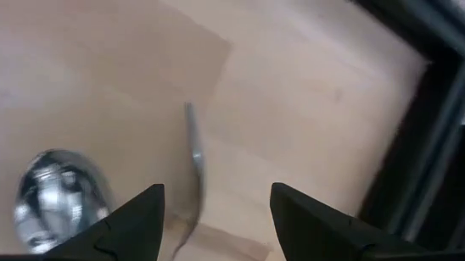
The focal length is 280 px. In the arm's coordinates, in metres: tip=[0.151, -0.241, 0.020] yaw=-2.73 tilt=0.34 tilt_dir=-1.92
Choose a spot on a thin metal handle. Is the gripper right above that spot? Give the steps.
Thin metal handle: pixel (198, 158)
Going straight down, the gripper lands at: (204, 182)
Error right in the image ~ -0.004 m
Error up in the image ~ 0.011 m
Image right, in the arm's axes = (cos(yaw), sin(yaw)) = (cos(-2.73), sin(-2.73)) = (-0.916, -0.400)
Image up, in the arm's axes = (-sin(yaw), cos(yaw)) = (0.400, -0.916)
Move = error right * image right + error up * image up = -0.004 * (-0.916, -0.400) + 0.011 * (0.400, -0.916) = (0.008, -0.008) m
Goal = tip + move = (0.151, -0.241) + (0.008, -0.008) = (0.159, -0.249) m
Length of the move = sqrt(0.008**2 + (-0.008)**2) = 0.011 m
Lined up (within 0.02 m)? 0.011 < 0.02, so yes
